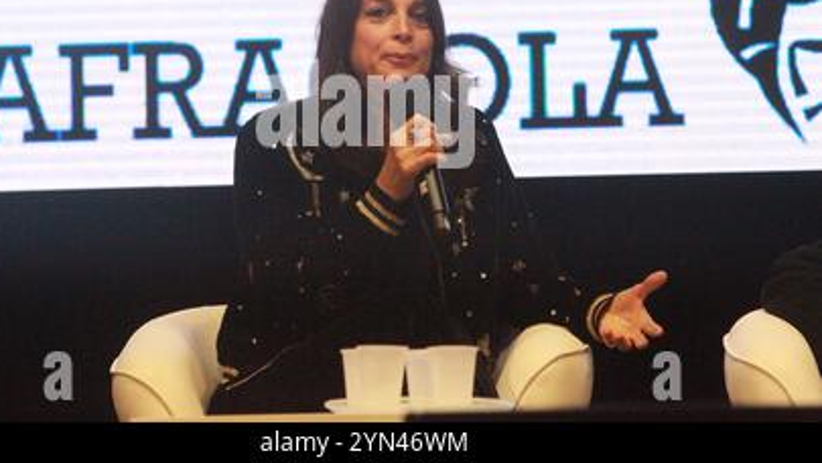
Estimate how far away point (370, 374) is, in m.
6.89
